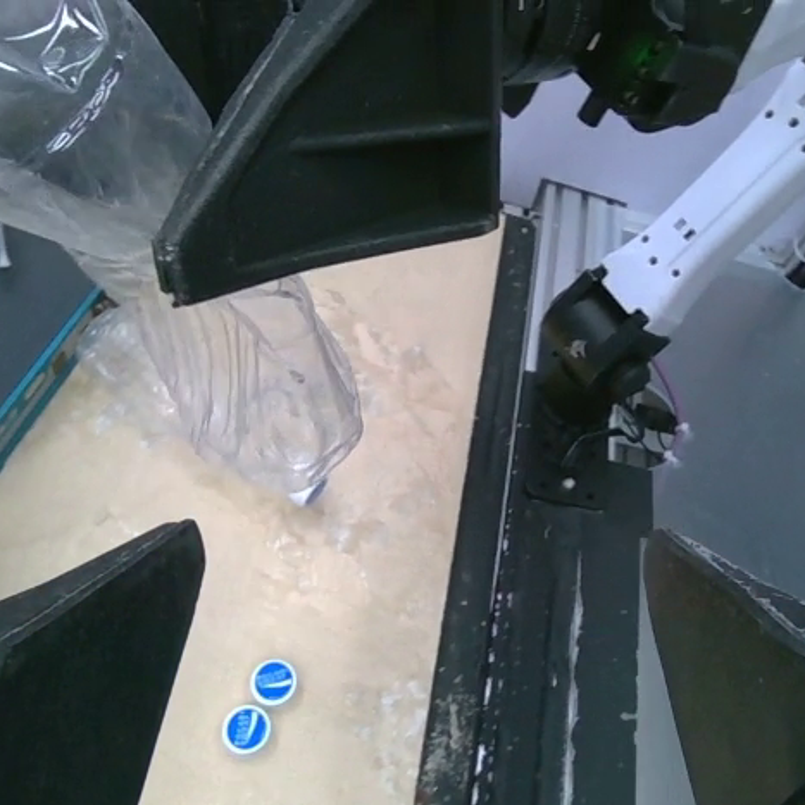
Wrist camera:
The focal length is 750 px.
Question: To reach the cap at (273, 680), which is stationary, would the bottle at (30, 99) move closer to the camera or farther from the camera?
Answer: Farther.

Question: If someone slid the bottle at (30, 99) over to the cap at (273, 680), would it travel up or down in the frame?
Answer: Down.

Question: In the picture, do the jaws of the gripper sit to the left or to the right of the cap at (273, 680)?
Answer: Right.

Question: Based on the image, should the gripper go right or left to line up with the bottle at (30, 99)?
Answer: Left.

